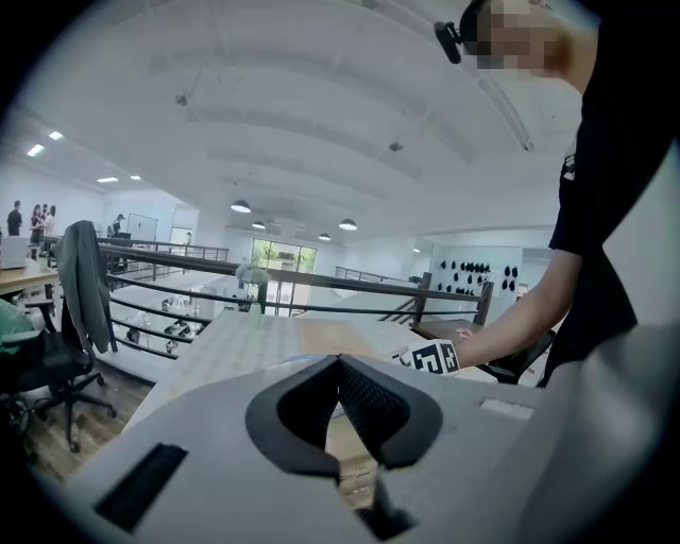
What depth would a depth sensor at the camera report for the point at 375,322? I need it in m. Digits only.
1.12
What depth would a depth sensor at the camera report for the point at 244,156? I need it in m. Digits only.
2.91
What depth would a depth sensor at the camera report for the point at 477,188? I need it in m. Digits only.
2.24
What depth would a depth sensor at the camera report for the point at 445,272? I need it in m. Digits only.
4.21
What depth would a depth sensor at the camera report for the point at 478,211? I need it in m. Digits only.
2.30
What depth would a depth sensor at the camera report for the point at 242,349? I need it in m. Digits only.
0.52
The point at 422,316 — depth? I need it in m. Digits only.
1.56
Distance between the point at 422,316 and the point at 244,156 please
I need it in m. Digits only.
4.58
